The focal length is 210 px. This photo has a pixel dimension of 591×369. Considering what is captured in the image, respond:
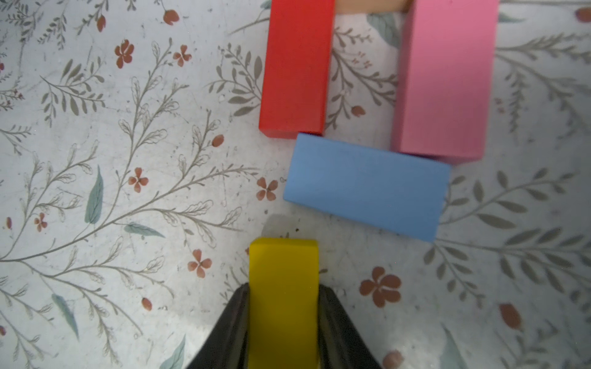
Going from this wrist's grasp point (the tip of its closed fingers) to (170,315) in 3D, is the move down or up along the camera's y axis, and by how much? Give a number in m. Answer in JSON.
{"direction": "down", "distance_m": 0.020}

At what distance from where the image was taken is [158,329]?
0.118 meters

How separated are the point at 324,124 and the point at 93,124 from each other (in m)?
0.153

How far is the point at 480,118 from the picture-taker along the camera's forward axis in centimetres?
7.5

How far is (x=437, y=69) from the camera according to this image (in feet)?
0.260

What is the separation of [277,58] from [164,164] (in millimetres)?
86

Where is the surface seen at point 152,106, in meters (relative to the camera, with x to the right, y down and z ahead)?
(-0.083, -0.043, 0.128)

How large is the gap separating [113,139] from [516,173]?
21.3 cm

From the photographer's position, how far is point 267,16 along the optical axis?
113 mm

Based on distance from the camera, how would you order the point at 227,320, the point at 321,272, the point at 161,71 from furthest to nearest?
the point at 161,71 → the point at 321,272 → the point at 227,320

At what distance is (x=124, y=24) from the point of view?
0.137 m

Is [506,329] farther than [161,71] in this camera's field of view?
No

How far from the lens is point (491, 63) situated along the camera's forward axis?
7.6 cm

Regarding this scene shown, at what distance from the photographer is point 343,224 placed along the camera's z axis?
9.8 cm

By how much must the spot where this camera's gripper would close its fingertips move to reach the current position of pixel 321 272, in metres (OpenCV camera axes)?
(0.016, -0.010, 0.004)

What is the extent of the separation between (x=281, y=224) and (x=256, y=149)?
0.039 meters

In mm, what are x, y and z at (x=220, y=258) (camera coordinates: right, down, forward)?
(-36, 39, 112)

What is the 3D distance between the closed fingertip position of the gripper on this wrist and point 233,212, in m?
0.048

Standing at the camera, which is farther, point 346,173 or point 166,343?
point 166,343

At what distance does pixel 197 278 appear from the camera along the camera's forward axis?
114mm

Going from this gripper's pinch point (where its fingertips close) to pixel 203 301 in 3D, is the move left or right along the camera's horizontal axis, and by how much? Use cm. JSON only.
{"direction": "left", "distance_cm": 4.6}

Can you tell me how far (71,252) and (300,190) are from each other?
16.1 centimetres

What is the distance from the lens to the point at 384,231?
0.094m

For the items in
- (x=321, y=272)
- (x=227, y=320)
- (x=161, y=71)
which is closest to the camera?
(x=227, y=320)

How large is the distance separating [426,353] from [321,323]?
0.048 meters

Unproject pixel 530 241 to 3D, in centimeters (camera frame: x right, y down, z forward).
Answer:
(9.7, 2.2, 8.2)

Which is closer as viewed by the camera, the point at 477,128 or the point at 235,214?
the point at 477,128
